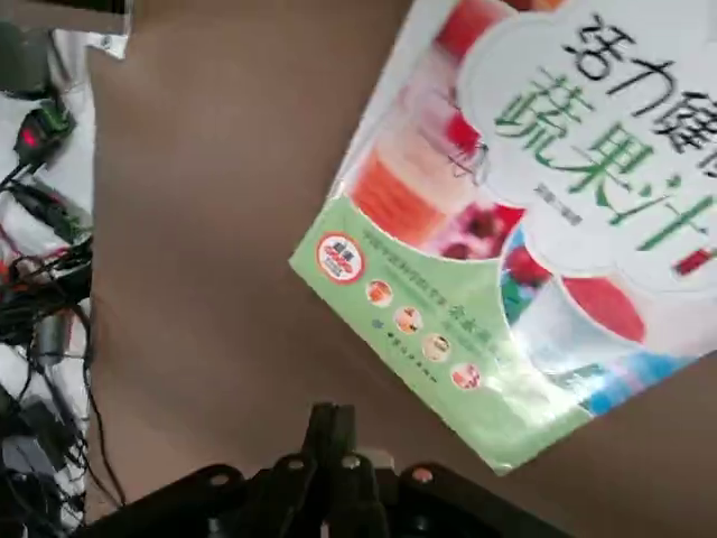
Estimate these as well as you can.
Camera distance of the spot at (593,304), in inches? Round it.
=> About 8 in.
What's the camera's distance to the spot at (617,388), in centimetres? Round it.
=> About 20 cm.
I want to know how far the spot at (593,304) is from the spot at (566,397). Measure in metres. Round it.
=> About 0.05 m.
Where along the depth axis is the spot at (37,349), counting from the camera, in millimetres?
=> About 518 mm.
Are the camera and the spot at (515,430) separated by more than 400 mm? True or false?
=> False.
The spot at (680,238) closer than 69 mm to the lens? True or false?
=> False.
